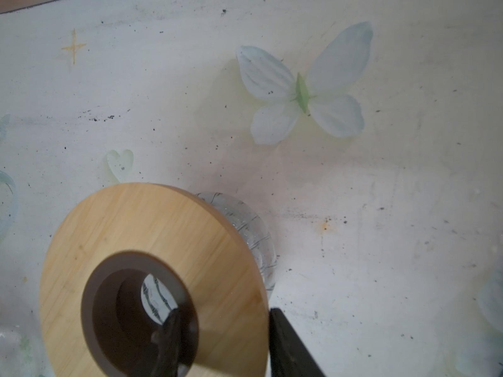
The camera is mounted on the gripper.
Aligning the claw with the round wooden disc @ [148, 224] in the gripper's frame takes 32 mm to the left and 37 mm up.
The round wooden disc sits 92 mm from the camera.
